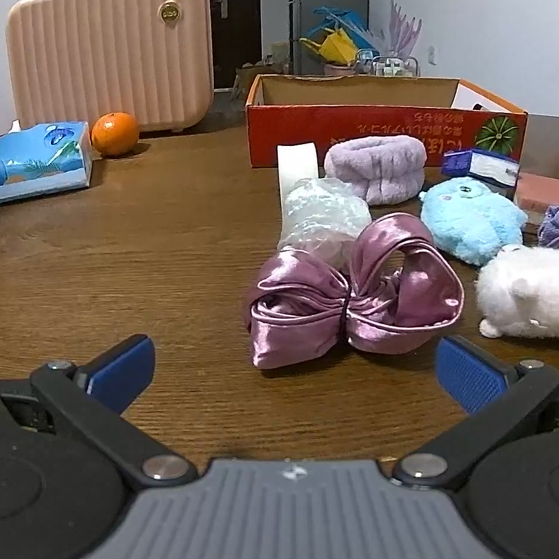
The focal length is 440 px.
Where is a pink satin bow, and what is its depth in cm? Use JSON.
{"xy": [304, 305], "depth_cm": 22.1}
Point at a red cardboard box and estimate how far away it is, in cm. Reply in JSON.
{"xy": [287, 110], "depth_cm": 44.7}
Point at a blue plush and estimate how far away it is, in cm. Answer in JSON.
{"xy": [471, 222], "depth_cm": 30.3}
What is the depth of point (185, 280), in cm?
29.7
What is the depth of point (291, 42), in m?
3.043
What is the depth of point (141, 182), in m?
0.454
